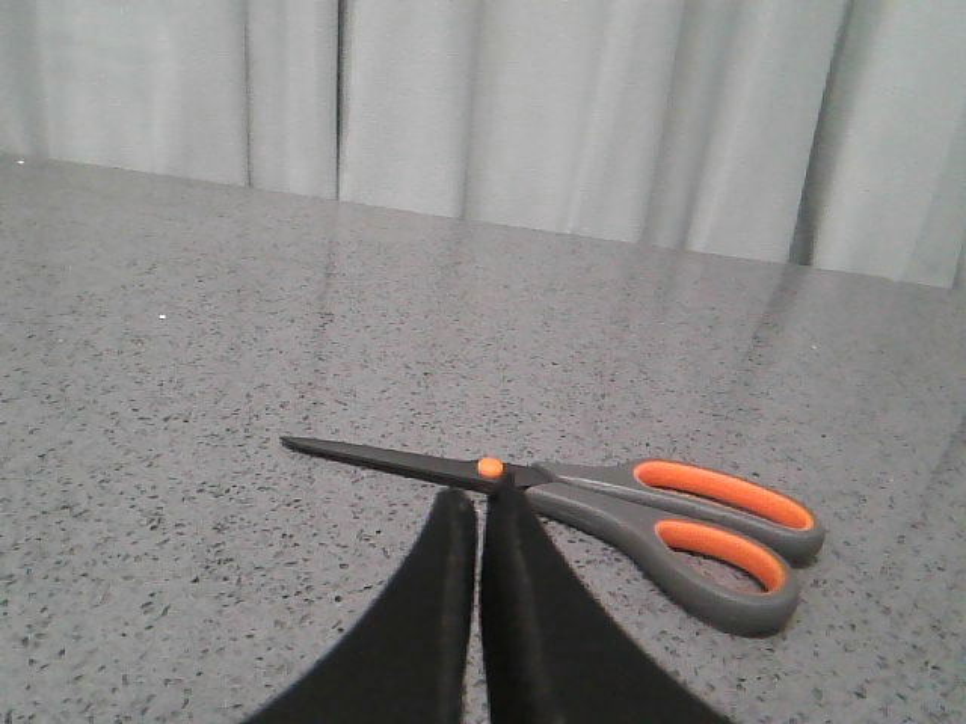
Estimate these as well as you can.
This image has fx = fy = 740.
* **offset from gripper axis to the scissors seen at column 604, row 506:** Right by 4.5cm; down by 8.0cm.
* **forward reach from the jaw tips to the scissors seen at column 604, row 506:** 13.0cm.
